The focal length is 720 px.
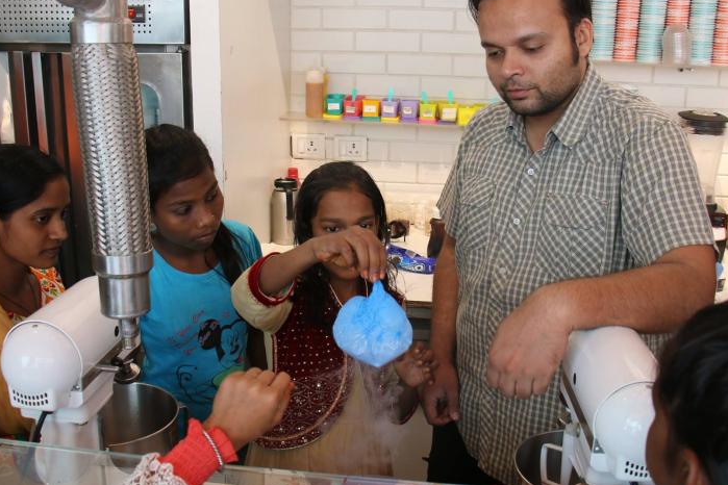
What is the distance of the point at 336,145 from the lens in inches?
134

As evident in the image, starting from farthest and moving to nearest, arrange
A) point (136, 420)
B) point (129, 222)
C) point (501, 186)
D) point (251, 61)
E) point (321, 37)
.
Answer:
point (321, 37), point (251, 61), point (501, 186), point (136, 420), point (129, 222)

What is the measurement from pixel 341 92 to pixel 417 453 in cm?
200

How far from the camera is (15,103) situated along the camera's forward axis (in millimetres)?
2638

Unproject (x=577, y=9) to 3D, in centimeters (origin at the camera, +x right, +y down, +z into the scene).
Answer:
(43, -47, 147)

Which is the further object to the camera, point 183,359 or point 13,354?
point 183,359

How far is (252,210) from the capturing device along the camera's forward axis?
9.58ft

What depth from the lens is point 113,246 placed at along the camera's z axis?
700 mm

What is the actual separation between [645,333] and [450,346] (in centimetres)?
69

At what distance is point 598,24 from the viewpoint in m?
3.01

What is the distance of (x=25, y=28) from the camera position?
259cm

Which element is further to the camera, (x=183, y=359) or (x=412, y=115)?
(x=412, y=115)

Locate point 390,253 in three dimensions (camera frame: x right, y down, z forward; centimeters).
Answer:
(10, 4, 288)

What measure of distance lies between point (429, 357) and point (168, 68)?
1453 mm

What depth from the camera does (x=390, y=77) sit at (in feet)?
10.9

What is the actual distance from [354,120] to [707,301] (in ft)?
7.29

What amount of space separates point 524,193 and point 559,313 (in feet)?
1.92

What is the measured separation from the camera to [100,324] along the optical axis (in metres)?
1.10

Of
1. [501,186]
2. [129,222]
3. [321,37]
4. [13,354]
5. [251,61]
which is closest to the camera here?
[129,222]

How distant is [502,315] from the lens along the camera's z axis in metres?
1.55

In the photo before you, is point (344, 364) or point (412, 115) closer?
point (344, 364)

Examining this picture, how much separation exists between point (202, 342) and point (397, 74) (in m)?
1.91

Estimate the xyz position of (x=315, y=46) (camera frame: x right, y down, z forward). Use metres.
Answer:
(-0.22, -0.90, 3.32)
